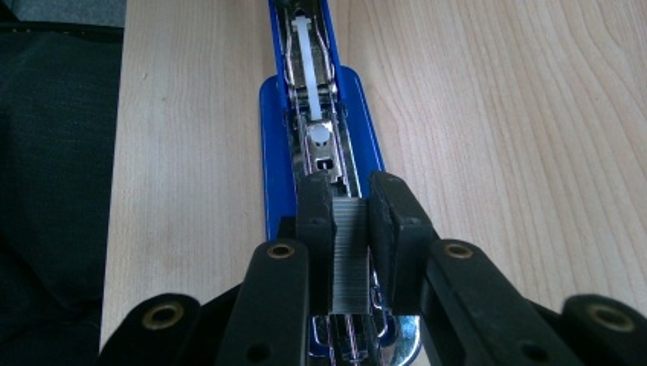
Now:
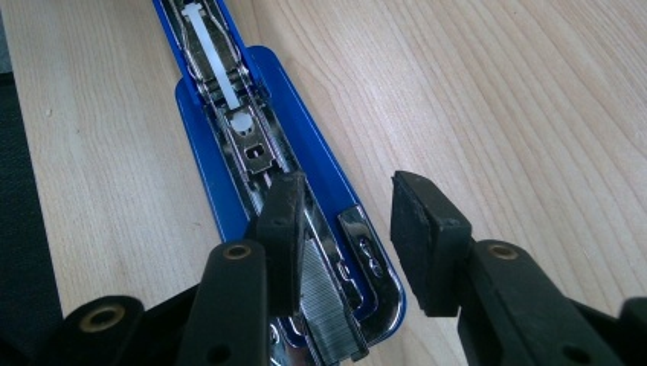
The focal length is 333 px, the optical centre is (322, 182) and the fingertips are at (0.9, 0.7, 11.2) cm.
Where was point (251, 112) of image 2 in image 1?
[330, 128]
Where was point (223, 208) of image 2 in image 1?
[276, 206]
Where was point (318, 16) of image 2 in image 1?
[406, 53]
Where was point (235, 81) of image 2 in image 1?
[322, 95]
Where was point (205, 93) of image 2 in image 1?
[293, 99]
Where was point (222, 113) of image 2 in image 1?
[302, 121]
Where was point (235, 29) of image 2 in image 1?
[335, 48]
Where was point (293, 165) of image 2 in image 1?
[354, 185]
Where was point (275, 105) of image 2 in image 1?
[349, 125]
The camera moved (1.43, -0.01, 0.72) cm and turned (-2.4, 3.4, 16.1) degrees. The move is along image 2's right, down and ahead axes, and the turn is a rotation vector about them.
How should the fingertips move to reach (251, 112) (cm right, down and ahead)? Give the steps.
Same point in image 1: (330, 128)
Lens distortion: small
Corrected for the turn = (330, 128) rotated by (2.4, -3.4, -16.1) degrees = (293, 116)
Disparity in x = 293 - 251 = 42 px
Pixels from centre = 293 - 322 = -29 px
Depth = (focal length · move right - pixels from centre · move ahead) / disparity = (333 · 1.43 - (-29) · 0.72) / 42 = (476.19 - (-20.88)) / 42 = 497.07 / 42 = 11.8 cm
Right of the camera = (x - centre x) · depth / focal length = (251 - 322) · 11.8 / 333 = -2.5 cm
Down from the camera = (y - centre y) · depth / focal length = (112 - 182) · 11.8 / 333 = -2.5 cm
From the fingertips = (right, down, depth) - fingertips = (-2.5, -2.5, 11.8) - (0.9, 0.7, 11.2) = (-3.4, -3.2, 0.6) cm
Would the fingertips close on that exact spot? no
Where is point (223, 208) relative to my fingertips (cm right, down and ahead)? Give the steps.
Same point in image 1: (276, 206)
Lens distortion: small
Corrected for the turn = (276, 206) rotated by (2.4, -3.4, -16.1) degrees = (263, 207)
Disparity in x = 263 - 223 = 40 px
Pixels from centre = 263 - 322 = -59 px
Depth = (focal length · move right - pixels from centre · move ahead) / disparity = (333 · 1.43 - (-59) · 0.72) / 40 = (476.19 - (-42.48)) / 40 = 518.67 / 40 = 13.0 cm
Right of the camera = (x - centre x) · depth / focal length = (223 - 322) · 13.0 / 333 = -3.9 cm
Down from the camera = (y - centre y) · depth / focal length = (208 - 182) · 13.0 / 333 = 1.0 cm
From the fingertips = (right, down, depth) - fingertips = (-3.9, 1.0, 13.0) - (0.9, 0.7, 11.2) = (-4.8, 0.3, 1.8) cm
Would the fingertips close on that exact spot? maybe
